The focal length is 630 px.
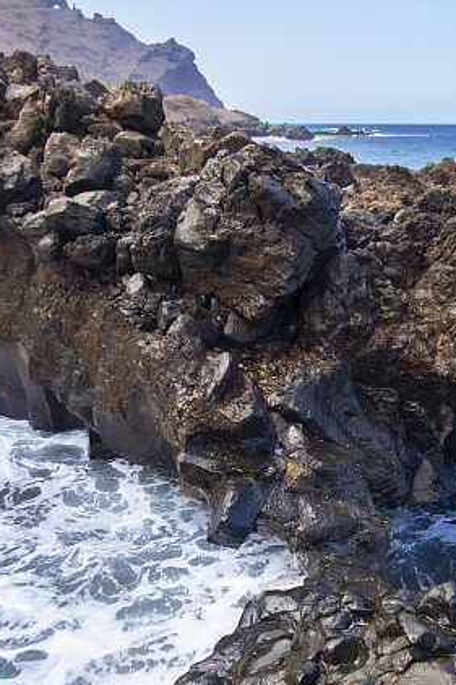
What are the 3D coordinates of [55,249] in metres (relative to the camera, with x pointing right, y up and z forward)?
(-2.93, 1.56, 11.50)

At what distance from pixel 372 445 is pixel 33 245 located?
6.92m

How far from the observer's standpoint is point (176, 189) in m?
11.1

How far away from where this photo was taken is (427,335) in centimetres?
1088

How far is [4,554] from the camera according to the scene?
9.81m

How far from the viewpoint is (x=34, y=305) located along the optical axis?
12118 mm

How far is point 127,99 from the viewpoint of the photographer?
13613 mm

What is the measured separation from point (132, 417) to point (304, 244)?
435 centimetres

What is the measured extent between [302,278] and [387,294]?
208 cm

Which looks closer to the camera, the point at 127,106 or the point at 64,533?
the point at 64,533

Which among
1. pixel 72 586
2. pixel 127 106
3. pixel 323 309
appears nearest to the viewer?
pixel 72 586

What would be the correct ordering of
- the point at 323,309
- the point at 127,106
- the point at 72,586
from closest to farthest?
the point at 72,586
the point at 323,309
the point at 127,106

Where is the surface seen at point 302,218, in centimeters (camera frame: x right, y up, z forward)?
(119, 190, 997)

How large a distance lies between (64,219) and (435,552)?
8308mm

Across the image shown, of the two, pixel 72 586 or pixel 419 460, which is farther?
pixel 419 460

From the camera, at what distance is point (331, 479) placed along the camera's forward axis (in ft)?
30.1

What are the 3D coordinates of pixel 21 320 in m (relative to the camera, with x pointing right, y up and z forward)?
(-3.83, 0.36, 12.43)

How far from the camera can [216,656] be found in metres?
7.12

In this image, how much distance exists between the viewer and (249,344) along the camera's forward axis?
10.5 metres

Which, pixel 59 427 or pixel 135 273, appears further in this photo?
pixel 59 427

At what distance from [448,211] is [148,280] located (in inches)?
237

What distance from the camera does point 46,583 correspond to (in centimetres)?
909

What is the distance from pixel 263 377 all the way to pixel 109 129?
651 cm
